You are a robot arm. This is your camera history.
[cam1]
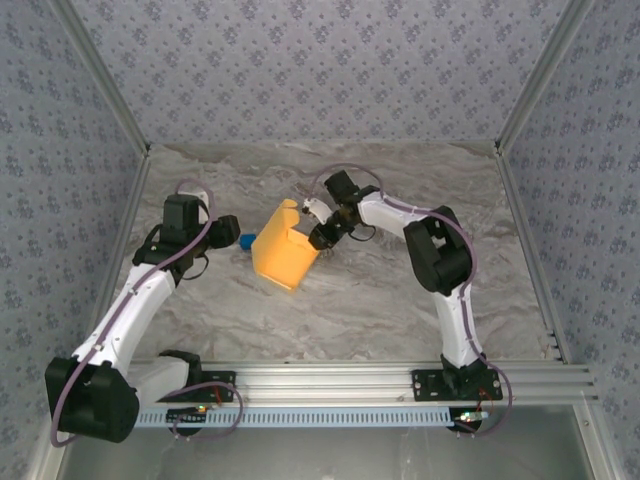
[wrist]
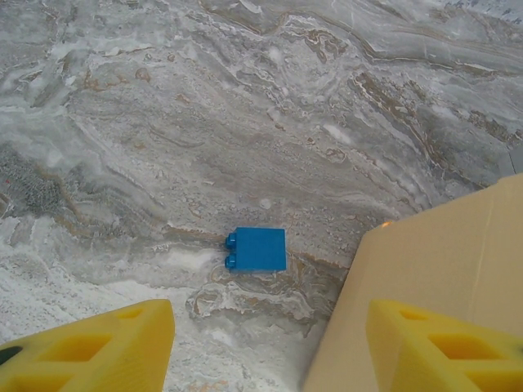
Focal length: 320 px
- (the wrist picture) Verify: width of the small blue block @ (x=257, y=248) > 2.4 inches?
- No
